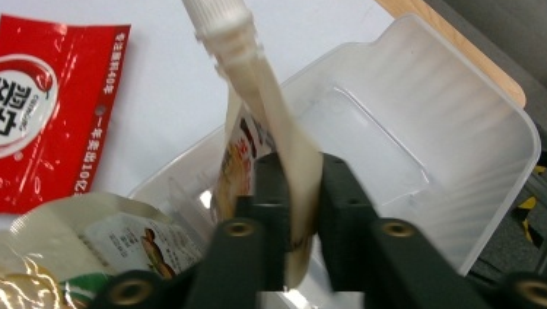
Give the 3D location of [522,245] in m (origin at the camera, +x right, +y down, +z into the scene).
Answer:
(0.815, 0.298, 1.030)

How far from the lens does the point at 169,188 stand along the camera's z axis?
20.6 cm

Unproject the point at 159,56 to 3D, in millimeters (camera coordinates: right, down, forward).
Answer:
(-96, -83, 266)

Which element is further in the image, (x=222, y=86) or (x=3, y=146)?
(x=222, y=86)

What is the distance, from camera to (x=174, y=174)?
196mm

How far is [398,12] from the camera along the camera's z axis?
38.2cm

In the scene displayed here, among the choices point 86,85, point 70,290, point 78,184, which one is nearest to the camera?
point 70,290

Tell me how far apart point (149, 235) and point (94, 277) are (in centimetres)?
3.2

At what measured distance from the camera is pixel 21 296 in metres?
0.080

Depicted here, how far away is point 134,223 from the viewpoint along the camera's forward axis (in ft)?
0.387

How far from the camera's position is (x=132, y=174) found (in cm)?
22.3

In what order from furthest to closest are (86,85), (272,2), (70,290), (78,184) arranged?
(272,2)
(86,85)
(78,184)
(70,290)

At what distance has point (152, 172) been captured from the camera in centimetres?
22.7

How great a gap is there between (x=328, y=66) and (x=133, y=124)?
158 millimetres

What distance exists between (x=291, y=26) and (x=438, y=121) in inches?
6.36

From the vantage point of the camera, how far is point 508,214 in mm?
1064

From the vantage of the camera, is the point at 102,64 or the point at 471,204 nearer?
the point at 471,204

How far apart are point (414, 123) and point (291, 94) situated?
110 millimetres

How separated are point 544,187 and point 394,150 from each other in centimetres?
119.2

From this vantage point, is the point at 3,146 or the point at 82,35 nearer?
the point at 3,146

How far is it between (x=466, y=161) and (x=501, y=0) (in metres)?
1.665

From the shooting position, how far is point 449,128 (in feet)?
0.812

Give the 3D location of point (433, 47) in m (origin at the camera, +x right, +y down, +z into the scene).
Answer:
(0.111, -0.074, 0.221)
